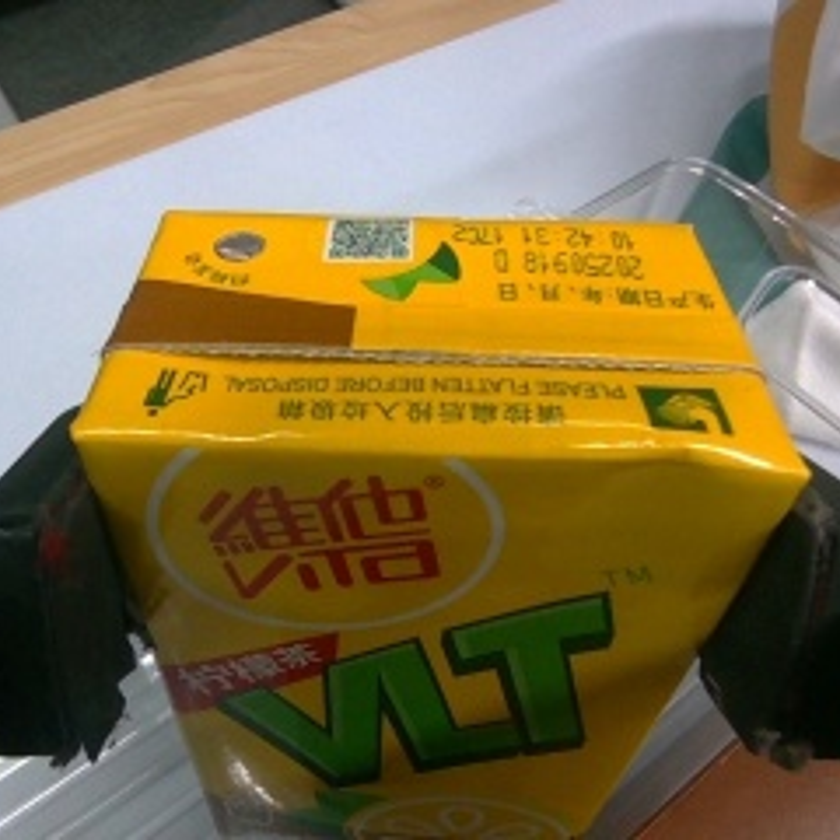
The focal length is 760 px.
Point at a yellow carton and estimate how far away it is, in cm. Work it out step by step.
Location: (446, 470)
Opposite edges: (111, 522), (766, 536)
Apparent size = √((766 - 111)² + (536 - 522)²) = 655 px
Physical size ≈ 6.6 cm
Depth = focal length · physical size / apparent size = 760 · 6.6 / 655 = 7.7 cm
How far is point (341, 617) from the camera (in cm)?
8.6
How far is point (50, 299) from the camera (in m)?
0.272
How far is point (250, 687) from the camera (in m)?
0.097
